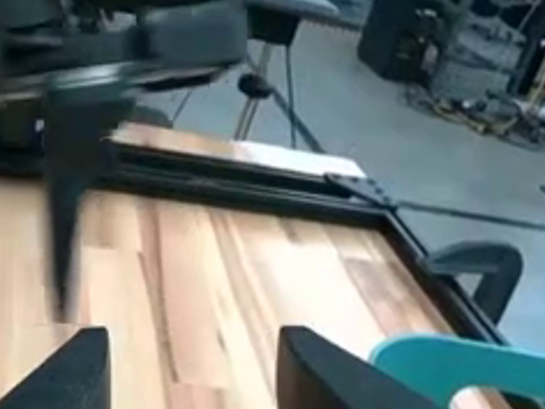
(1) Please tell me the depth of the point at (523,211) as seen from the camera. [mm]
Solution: Looks like 3404mm.
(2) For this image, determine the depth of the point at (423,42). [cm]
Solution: 473.9cm, roughly.
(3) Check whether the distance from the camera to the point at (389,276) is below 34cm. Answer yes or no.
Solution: No
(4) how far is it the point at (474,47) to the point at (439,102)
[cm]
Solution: It's about 60.2cm.
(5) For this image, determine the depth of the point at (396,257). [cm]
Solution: About 72.8cm from the camera.
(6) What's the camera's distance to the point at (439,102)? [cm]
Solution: Estimated at 444.8cm.
